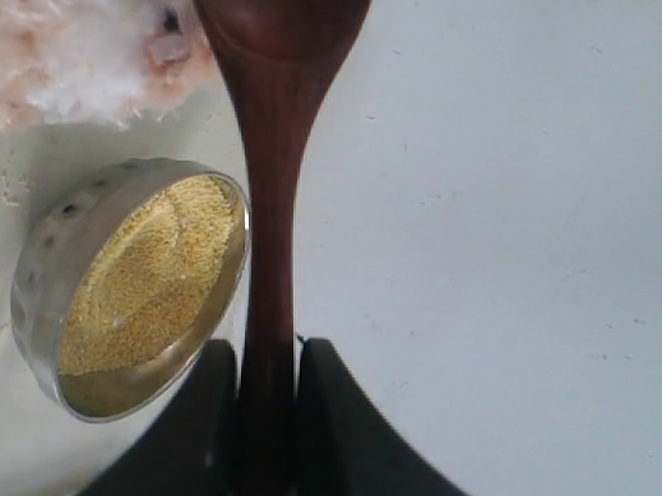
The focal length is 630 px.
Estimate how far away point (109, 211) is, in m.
0.269
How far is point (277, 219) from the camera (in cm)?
10.7
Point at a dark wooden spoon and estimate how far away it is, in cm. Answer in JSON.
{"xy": [273, 180], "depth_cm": 10.9}
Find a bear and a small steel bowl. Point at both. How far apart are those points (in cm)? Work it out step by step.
Bear: at (29, 27), depth ~ 13.1 cm
Small steel bowl: at (44, 276), depth ~ 26.8 cm
Gap across the image ~ 7.9 cm
Depth gap = 26.8 - 13.1 = 13.7 cm
Straight-line distance = sqrt(gap across the image**2 + depth gap**2) = sqrt(7.9**2 + 13.7**2) = 15.8 cm
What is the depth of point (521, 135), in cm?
44.4
